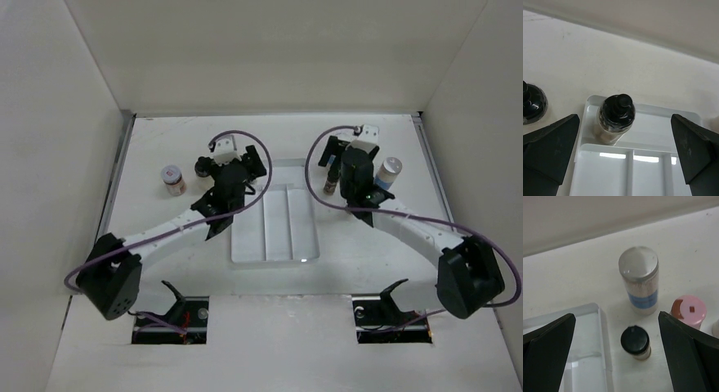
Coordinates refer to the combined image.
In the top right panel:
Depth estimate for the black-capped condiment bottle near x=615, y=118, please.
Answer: Around 24.1 centimetres.
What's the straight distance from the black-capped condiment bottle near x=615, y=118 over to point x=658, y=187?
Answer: Roughly 18.3 centimetres.
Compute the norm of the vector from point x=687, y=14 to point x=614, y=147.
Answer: Approximately 40.7 centimetres.
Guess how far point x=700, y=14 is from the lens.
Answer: Roughly 43.0 centimetres from the viewpoint.
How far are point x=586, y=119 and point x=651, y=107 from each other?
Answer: roughly 14.5 centimetres
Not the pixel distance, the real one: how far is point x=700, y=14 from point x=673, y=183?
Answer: roughly 43.7 centimetres
